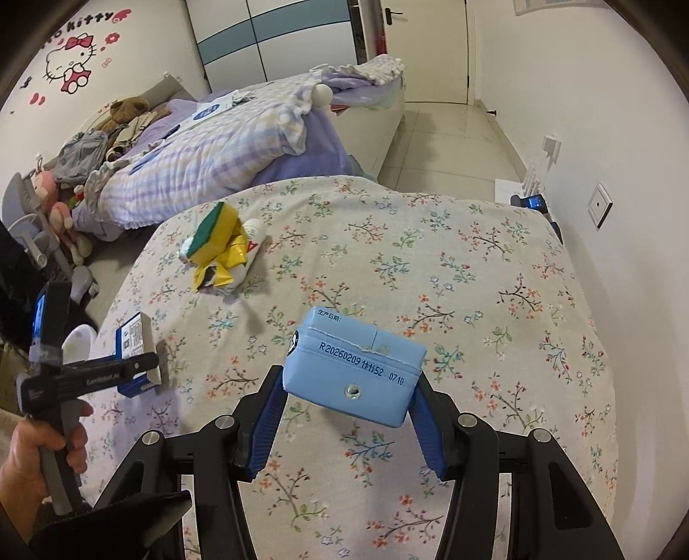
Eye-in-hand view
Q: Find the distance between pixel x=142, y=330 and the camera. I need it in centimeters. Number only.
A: 24.1
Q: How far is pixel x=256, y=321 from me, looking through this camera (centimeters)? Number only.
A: 28.5
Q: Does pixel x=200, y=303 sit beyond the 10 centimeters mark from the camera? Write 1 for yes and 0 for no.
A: 1
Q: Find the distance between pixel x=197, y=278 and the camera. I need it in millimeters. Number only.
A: 315
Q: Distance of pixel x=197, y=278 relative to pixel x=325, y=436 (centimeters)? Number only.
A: 25.6
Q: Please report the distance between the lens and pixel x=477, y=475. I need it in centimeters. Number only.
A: 5.1
